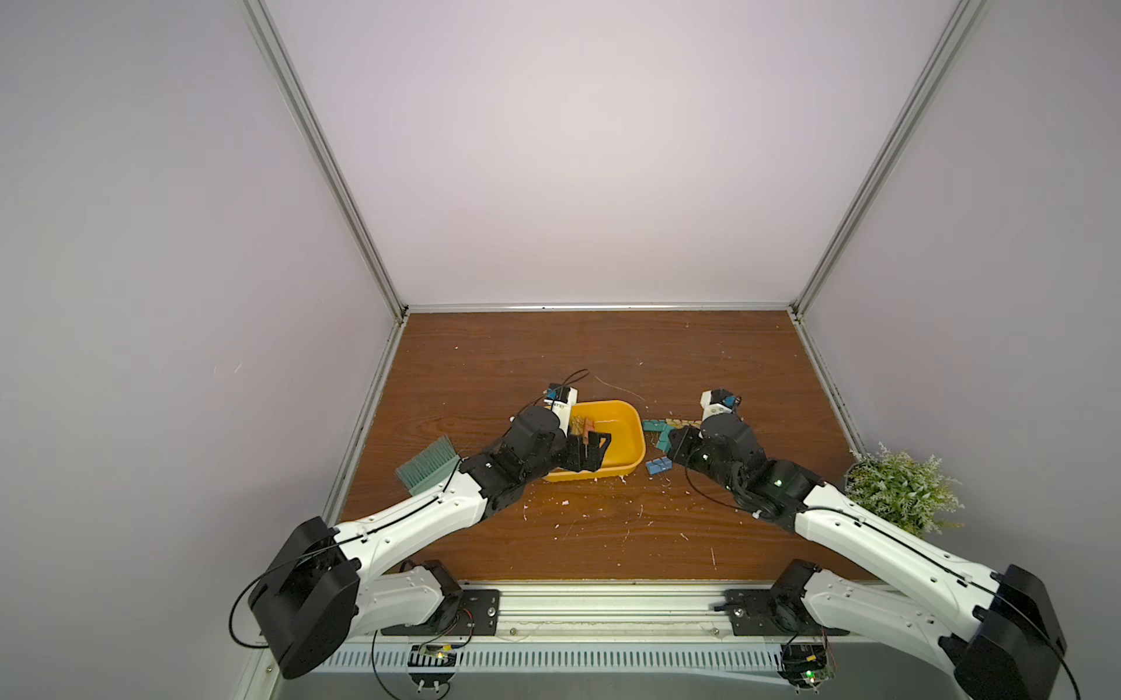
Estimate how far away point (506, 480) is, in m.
0.603
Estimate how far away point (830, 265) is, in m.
1.119
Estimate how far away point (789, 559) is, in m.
0.706
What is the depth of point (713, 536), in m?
0.833
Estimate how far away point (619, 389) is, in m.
1.063
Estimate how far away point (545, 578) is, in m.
0.785
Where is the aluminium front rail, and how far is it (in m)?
(611, 612), 0.759 m
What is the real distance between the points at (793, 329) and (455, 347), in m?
0.947
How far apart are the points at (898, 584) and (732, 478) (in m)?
0.198
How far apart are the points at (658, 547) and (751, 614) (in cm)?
18.6
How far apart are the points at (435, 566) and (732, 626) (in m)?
0.516
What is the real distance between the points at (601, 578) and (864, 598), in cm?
41.3
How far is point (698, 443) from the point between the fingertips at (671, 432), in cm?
10.7
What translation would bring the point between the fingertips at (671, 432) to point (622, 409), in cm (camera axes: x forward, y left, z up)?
12.8, 8.0, 2.6
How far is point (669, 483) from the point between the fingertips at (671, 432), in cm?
15.6
